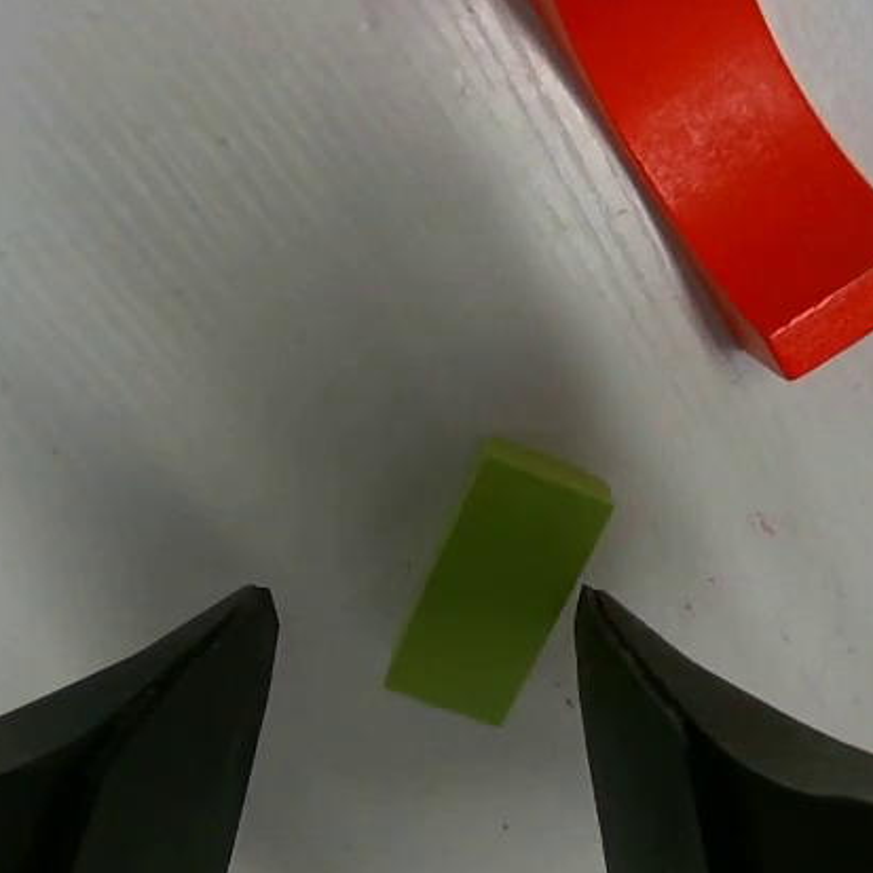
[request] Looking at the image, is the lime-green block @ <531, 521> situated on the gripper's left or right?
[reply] right
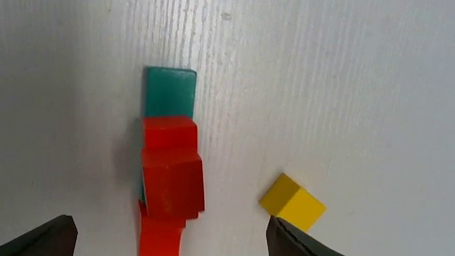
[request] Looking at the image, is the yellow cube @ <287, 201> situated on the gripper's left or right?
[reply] right
